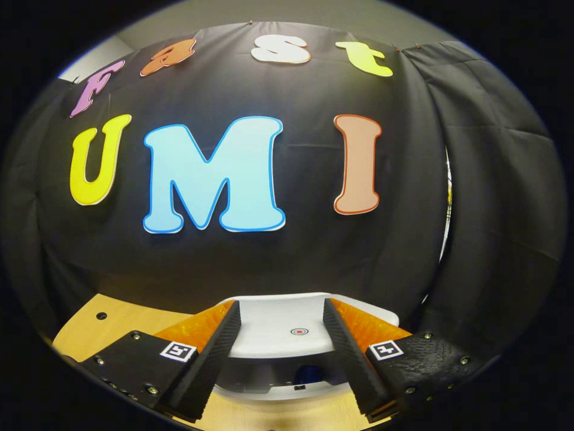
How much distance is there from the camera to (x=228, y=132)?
0.38 meters

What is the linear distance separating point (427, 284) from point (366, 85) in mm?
832

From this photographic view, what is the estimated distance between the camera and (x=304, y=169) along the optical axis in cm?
42.7

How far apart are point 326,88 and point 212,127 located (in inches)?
13.26

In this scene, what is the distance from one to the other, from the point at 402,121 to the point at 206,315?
716 mm

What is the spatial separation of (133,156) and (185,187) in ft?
0.65

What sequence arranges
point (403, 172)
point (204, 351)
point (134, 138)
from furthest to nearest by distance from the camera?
point (403, 172) > point (134, 138) > point (204, 351)

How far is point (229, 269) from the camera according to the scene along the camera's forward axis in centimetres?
44.3

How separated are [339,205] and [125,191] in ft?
1.85

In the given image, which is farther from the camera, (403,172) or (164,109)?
(403,172)

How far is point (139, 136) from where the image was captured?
0.34 m

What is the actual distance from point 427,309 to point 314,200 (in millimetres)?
680

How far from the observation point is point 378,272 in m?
0.58

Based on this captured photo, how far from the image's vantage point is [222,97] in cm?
37.5

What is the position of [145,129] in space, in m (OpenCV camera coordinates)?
(-0.363, -0.258, 0.341)

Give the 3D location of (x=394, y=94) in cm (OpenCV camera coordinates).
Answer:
(37.8, -48.1, 45.0)

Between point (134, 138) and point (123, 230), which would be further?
point (123, 230)

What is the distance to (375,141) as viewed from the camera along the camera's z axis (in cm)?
46.5

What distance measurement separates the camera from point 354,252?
53.7 cm

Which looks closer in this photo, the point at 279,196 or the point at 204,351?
the point at 204,351

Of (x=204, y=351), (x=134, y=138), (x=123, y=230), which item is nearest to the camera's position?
(x=204, y=351)

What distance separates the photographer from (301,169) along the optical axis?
0.43 metres

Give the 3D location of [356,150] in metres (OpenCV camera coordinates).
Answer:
(0.184, -0.195, 0.451)
